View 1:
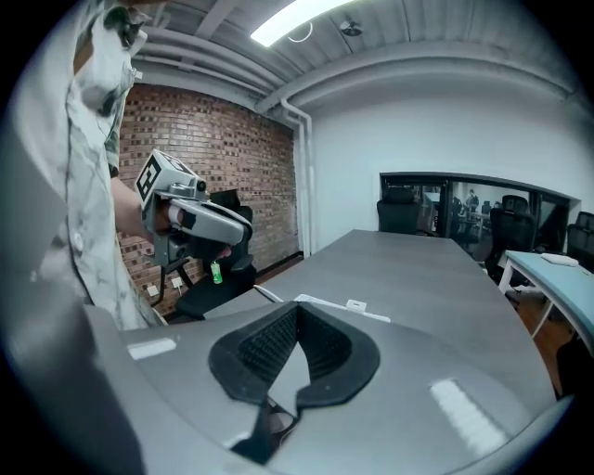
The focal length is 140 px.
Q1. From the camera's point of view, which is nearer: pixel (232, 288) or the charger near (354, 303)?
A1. the charger near (354, 303)

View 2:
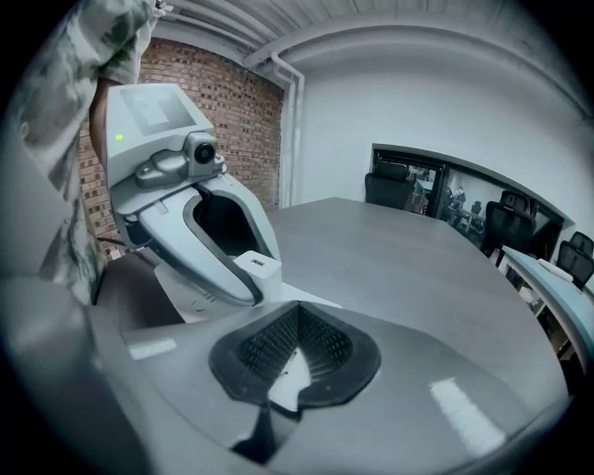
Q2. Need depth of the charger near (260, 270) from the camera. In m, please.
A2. 0.1m

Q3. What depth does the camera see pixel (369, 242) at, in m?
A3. 0.3m

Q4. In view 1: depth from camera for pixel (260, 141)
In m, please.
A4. 1.6m

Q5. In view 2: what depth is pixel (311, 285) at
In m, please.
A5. 0.2m

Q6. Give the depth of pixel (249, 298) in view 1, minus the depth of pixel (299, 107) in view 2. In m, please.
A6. -1.0m

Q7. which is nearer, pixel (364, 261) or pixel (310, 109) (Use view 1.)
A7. pixel (364, 261)

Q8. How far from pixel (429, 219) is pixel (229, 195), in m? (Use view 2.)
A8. 0.9m

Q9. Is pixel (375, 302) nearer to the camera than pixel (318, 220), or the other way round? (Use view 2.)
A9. pixel (375, 302)

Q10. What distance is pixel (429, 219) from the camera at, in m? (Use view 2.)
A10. 0.6m

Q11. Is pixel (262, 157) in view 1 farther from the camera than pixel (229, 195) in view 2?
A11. yes

